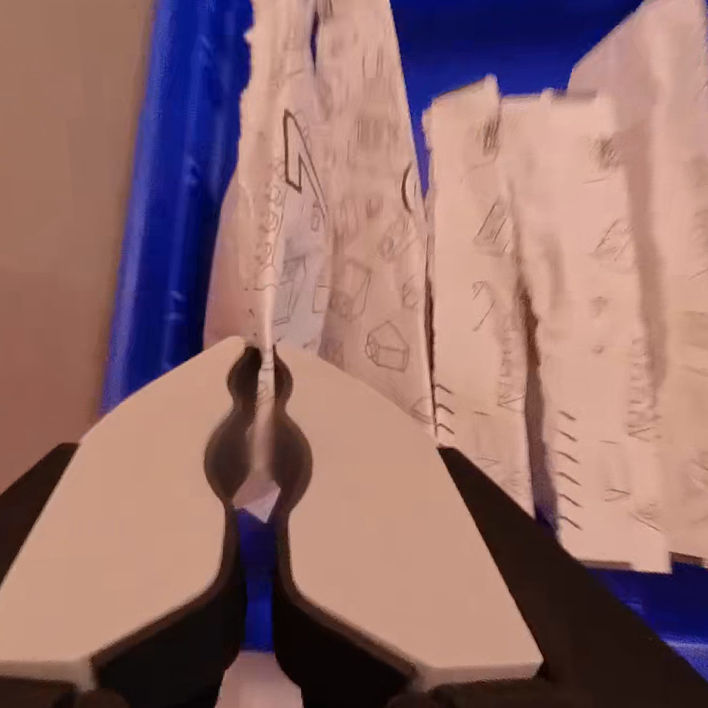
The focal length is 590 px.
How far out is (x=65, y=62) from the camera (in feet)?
0.732

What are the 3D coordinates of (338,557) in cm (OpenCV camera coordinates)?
(-0.3, 2.7, 7.5)

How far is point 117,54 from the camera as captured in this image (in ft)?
0.736

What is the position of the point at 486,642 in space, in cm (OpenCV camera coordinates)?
(1.4, 3.3, 6.7)

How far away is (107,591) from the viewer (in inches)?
2.57

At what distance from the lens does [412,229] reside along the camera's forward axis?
175 mm

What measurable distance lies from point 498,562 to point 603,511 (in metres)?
0.104

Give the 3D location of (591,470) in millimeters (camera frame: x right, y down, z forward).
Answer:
(62, 33, 172)

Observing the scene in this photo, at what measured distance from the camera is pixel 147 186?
16.3cm

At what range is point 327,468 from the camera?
0.293 ft

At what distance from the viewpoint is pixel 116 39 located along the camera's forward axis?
0.226 metres

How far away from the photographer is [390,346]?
16.8 cm

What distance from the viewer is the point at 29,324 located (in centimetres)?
19.3

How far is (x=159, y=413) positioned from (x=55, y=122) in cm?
17.3
